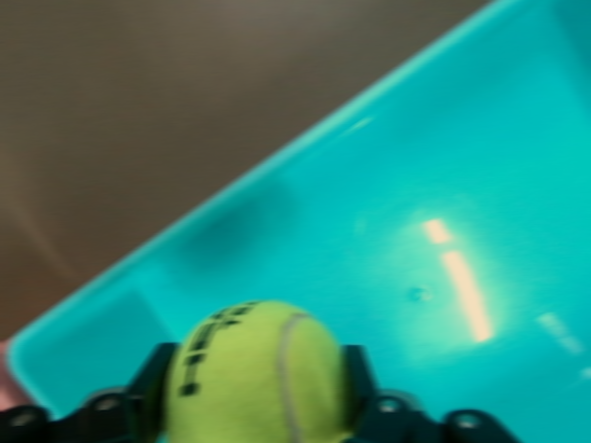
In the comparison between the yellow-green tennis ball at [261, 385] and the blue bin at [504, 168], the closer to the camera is the yellow-green tennis ball.
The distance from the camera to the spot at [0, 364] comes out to 0.18 m.
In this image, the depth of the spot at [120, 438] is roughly 0.10 m.
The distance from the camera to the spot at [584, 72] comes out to 0.23 m.
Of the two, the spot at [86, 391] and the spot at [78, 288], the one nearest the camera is the spot at [86, 391].
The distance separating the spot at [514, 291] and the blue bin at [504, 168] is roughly 0.08 m.
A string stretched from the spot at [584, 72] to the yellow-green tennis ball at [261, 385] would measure 0.25 m.
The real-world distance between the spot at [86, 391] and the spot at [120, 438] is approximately 0.11 m.
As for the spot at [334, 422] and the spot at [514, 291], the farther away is the spot at [514, 291].
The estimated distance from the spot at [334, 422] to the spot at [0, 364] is 0.15 m.
